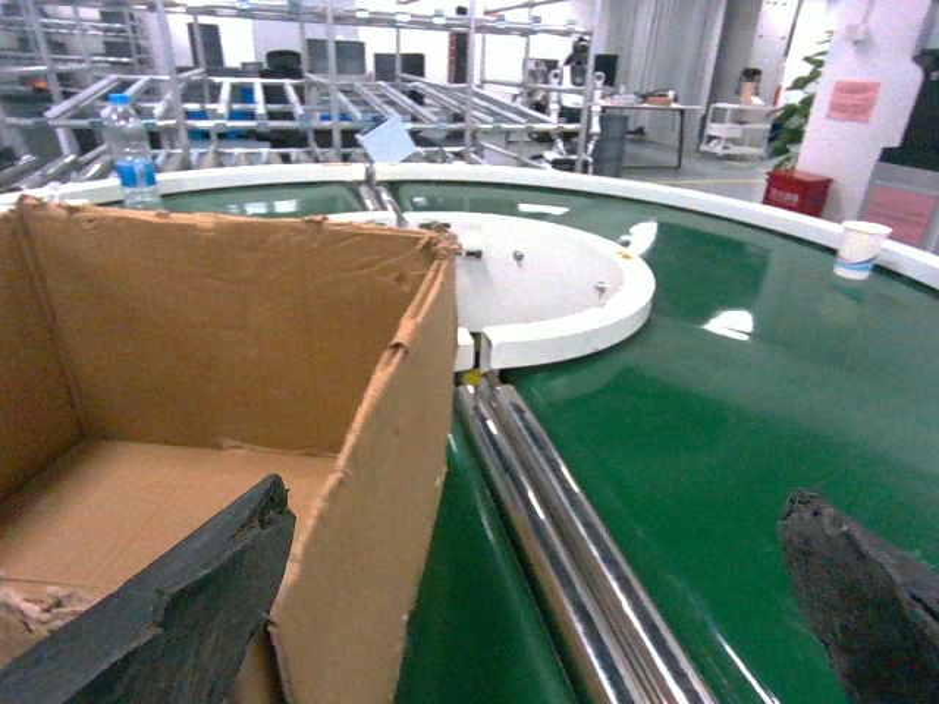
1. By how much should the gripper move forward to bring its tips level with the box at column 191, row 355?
About 30.8 cm along the axis.
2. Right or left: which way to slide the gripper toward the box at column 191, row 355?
left
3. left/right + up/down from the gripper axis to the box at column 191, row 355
The gripper should go 23.3 cm left and 14.8 cm down.
